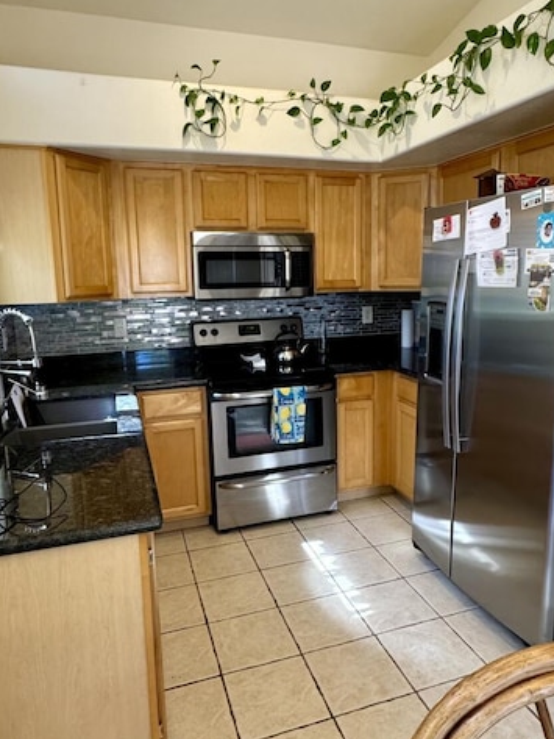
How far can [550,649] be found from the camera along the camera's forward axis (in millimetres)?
636

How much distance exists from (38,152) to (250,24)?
4.74ft

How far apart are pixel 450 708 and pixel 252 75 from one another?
3.37 m

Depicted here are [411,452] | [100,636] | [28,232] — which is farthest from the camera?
[411,452]

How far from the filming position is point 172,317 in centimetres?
338

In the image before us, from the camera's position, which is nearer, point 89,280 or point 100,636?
point 100,636

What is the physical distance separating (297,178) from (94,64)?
1271 millimetres

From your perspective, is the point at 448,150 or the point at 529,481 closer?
the point at 529,481

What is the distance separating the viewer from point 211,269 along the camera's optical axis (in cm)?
308

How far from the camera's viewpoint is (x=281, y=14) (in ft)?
9.71

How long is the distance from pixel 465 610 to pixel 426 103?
2.36 m

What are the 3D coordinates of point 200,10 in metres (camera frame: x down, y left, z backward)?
(-1.98, 0.42, -2.89)

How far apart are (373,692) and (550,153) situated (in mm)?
2280

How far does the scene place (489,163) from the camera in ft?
8.88

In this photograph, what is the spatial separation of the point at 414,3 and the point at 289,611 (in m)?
3.26

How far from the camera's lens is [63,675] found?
1.35 metres

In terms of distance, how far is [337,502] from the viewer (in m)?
3.36

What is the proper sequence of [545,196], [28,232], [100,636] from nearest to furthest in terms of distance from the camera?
[100,636], [545,196], [28,232]

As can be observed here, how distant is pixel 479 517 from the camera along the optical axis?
7.32 ft

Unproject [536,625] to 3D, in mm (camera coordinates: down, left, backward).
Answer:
(950, -969, -1988)

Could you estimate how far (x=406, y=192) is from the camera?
328 centimetres

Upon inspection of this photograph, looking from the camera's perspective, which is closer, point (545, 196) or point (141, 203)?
point (545, 196)

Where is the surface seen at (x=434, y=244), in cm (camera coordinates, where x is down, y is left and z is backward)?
(-57, -71, -236)
